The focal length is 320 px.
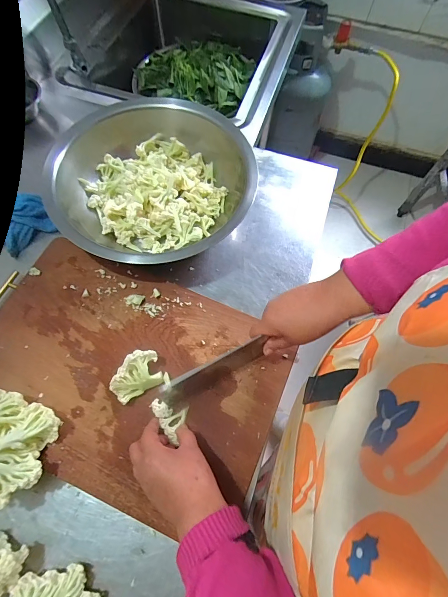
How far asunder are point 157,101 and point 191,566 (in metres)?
0.72

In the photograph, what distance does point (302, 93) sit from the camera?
49.53 inches

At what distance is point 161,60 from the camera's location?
94.4 cm

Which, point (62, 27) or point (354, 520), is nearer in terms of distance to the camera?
point (354, 520)

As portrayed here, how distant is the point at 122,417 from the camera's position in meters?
0.47

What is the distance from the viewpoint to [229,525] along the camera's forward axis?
1.037 ft

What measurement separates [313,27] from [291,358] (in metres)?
1.17

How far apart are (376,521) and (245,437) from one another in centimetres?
33.0

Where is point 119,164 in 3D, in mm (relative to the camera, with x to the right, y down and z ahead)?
(-206, -266, 638)

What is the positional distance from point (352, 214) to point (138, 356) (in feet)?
4.90

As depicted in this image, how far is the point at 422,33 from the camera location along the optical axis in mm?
1229

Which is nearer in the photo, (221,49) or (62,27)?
(62,27)

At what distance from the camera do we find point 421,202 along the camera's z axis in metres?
1.76

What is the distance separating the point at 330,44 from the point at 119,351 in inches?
51.26

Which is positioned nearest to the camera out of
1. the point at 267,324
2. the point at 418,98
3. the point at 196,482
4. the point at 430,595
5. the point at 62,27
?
the point at 430,595

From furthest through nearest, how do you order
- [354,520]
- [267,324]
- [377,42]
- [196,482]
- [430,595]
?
1. [377,42]
2. [267,324]
3. [196,482]
4. [354,520]
5. [430,595]

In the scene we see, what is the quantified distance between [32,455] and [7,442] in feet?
0.13

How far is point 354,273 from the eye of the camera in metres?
0.36

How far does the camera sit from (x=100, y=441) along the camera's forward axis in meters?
0.46

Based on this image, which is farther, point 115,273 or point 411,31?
point 411,31

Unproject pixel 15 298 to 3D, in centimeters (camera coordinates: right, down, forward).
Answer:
(-34.5, 0.0, 53.3)

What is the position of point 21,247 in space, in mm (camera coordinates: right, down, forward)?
(-374, -95, 596)

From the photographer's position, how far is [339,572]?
165mm
